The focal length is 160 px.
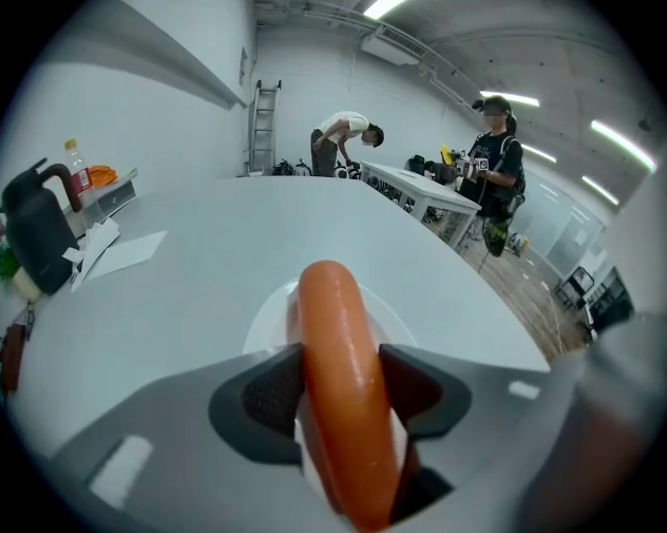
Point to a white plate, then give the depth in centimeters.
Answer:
[270,325], 10.9 centimeters

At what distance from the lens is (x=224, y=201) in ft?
0.95

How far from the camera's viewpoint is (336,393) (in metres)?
0.07

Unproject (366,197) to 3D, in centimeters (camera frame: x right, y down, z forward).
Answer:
(9.1, -19.0, 41.6)

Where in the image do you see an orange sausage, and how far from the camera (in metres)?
(341,366), 0.081 metres

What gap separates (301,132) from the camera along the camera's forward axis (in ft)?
7.62

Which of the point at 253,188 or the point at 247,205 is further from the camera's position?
the point at 253,188

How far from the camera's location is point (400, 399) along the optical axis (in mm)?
69

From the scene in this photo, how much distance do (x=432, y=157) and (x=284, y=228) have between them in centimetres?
491.0

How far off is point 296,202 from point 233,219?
133 mm

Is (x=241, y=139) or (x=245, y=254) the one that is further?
(x=241, y=139)

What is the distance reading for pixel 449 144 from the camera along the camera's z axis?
307.5 centimetres

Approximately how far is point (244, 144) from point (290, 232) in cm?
304.1

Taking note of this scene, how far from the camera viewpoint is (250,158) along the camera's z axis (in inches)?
90.44

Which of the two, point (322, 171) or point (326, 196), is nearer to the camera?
point (326, 196)

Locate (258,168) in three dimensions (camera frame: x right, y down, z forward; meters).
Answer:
(-1.386, -1.798, 2.505)

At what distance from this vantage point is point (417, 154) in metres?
3.16

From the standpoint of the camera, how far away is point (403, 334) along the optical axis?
4.79 inches

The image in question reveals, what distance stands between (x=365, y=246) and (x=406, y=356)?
17.9cm
